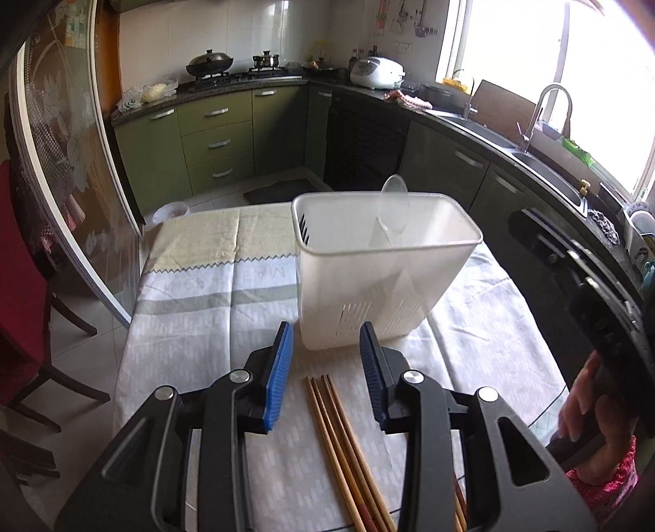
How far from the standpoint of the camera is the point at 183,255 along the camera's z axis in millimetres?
340

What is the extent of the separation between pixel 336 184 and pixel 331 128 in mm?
382

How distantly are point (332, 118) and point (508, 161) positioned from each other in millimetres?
1050

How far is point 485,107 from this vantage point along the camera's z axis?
0.939 meters

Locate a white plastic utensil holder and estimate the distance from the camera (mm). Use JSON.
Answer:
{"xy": [385, 270], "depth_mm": 168}

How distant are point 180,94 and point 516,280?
1.963 meters

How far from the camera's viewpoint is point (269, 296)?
307mm

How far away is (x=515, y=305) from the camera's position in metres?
0.323

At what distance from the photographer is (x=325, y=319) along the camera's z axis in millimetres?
209

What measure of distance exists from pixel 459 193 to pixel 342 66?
1.491 m

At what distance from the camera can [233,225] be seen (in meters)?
0.392

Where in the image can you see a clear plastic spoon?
(393, 207)

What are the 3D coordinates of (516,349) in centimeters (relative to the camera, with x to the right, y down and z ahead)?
(27.5, 11.7, 27.2)

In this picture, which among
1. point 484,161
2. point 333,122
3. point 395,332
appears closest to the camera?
point 395,332

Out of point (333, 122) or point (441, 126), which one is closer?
point (441, 126)

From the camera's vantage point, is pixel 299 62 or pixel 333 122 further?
pixel 299 62

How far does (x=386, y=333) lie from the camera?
0.264m

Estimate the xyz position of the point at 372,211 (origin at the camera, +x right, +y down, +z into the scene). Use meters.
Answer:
(0.039, -0.047, 0.201)

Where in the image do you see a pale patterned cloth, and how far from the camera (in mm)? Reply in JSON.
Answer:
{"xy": [205, 287], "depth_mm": 307}

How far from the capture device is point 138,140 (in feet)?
3.326
